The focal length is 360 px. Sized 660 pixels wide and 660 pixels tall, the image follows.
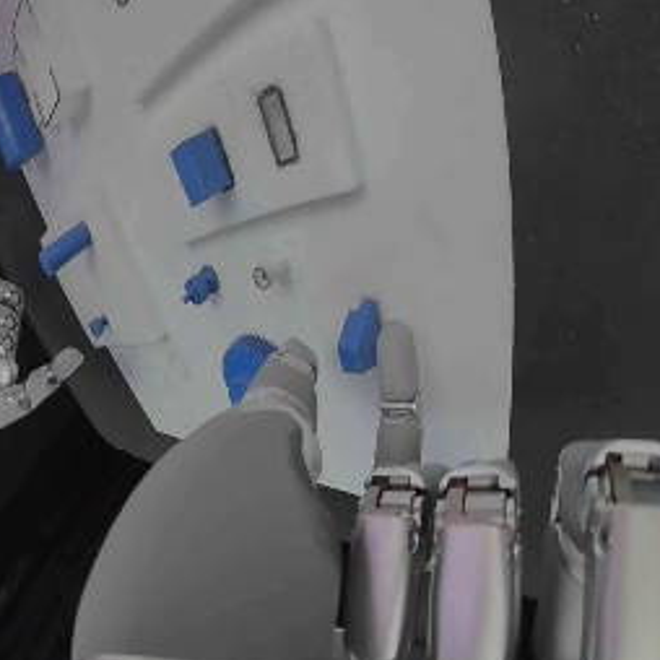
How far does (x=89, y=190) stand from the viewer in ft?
0.668

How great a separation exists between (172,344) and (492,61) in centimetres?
25.2

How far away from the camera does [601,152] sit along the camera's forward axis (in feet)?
0.294

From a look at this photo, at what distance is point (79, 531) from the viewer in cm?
95.6

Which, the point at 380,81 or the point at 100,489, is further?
the point at 100,489

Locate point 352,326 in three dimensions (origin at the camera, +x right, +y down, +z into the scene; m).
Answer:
(0.009, -0.001, 0.146)

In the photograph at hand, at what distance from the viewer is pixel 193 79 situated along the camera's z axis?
0.144m

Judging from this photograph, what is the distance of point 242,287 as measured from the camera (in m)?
0.192

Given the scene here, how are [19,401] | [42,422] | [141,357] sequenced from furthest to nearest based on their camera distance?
[42,422] > [141,357] > [19,401]

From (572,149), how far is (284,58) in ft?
0.324

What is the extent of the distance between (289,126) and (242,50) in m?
0.037

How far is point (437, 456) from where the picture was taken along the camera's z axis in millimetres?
177

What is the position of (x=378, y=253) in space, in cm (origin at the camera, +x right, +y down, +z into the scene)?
(1.9, -2.6, 14.3)

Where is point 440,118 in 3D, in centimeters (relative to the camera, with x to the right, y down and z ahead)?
(3.6, -5.8, 10.8)

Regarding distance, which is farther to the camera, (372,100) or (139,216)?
(139,216)

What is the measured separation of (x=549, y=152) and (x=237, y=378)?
179 mm

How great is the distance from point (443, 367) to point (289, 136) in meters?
0.100

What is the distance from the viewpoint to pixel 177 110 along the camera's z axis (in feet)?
0.488

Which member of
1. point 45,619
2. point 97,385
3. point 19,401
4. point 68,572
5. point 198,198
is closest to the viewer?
point 198,198

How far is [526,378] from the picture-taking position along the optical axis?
13.4cm

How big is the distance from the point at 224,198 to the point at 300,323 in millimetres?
63

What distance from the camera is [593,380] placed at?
0.119 metres

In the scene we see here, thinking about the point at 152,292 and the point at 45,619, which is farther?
the point at 45,619
